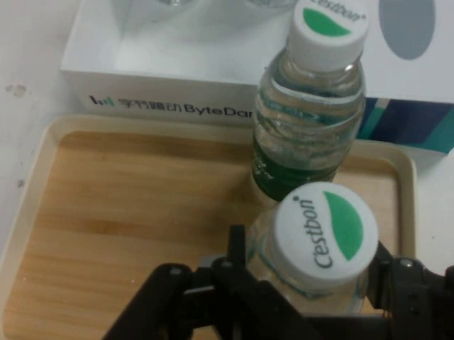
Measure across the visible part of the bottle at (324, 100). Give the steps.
Real size: about 5.6 cm
Edges: (256, 97), (364, 102)
Size in the image = sqrt((364 - 256)^2 + (102 - 97)^2) = 108 px
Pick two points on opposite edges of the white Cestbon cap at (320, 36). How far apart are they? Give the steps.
Real size: about 3.0 cm
Edges: (289, 36), (365, 36)
Size in the image = 365 - 289 = 76 px
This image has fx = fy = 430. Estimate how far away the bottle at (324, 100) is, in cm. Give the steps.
Distance = focal length * real size / size in the image = 430 * 5.6 / 108 = 22.3 cm
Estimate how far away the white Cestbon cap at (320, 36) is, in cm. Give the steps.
Distance = focal length * real size / size in the image = 430 * 3.0 / 76 = 17.0 cm
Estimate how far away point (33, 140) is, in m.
0.383
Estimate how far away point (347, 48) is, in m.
0.173
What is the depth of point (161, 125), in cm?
36.2
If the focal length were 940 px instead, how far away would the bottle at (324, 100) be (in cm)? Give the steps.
Distance = focal length * real size / size in the image = 940 * 5.6 / 108 = 48.7 cm
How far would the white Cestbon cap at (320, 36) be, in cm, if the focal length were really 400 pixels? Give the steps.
Distance = focal length * real size / size in the image = 400 * 3.0 / 76 = 15.8 cm
